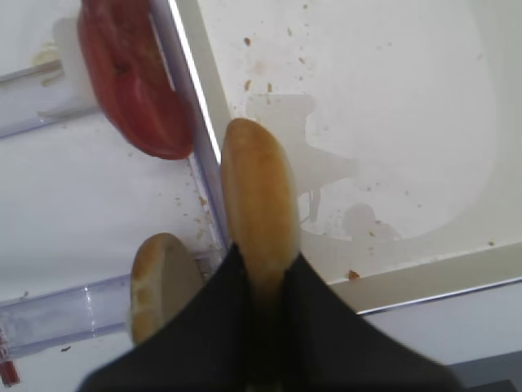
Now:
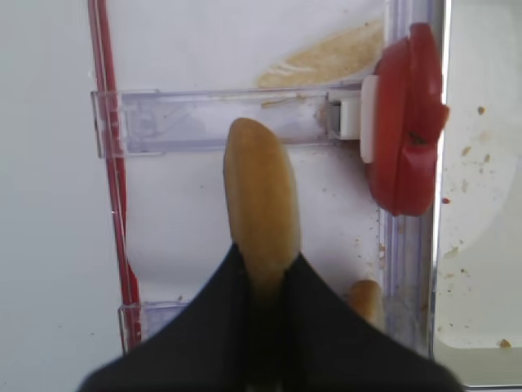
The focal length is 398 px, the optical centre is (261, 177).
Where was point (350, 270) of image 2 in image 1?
[179, 230]
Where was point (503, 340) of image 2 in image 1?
[350, 272]
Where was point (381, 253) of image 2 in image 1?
[205, 207]
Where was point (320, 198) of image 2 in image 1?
[128, 164]
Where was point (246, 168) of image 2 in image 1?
moved
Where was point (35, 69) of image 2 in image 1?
out of view
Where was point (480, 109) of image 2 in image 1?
[246, 40]
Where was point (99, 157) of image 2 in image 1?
out of view
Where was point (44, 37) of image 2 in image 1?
out of view
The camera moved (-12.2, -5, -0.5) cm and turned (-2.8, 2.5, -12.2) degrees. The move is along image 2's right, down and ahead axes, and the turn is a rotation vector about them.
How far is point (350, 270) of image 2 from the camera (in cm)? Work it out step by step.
In image 1: (179, 230)
Lens distortion: small
Without the rotation = (179, 230) rotated by (2.8, -2.5, 12.2) degrees = (154, 190)
Disparity in x = 154 − 350 = -196 px
Pixels from centre = 154 − 261 = -107 px
Depth = (focal length × move right − pixels from centre × move ahead) ÷ disparity = (398 × (-12.2) − (-107) × (-0.5)) ÷ (-196) = (-4855.6 − 53.5) ÷ (-196) = -4909.1 ÷ (-196) = 25.0 cm
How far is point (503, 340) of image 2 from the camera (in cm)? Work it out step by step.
In image 1: (350, 272)
Lens distortion: small
Without the rotation = (350, 272) rotated by (2.8, -2.5, 12.2) degrees = (312, 266)
Disparity in x = 312 − 503 = -191 px
Pixels from centre = 312 − 261 = 51 px
Depth = (focal length × move right − pixels from centre × move ahead) ÷ disparity = (398 × (-12.2) − 51 × (-0.5)) ÷ (-191) = (-4855.6 − (-25.5)) ÷ (-191) = -4830.1 ÷ (-191) = 25.3 cm
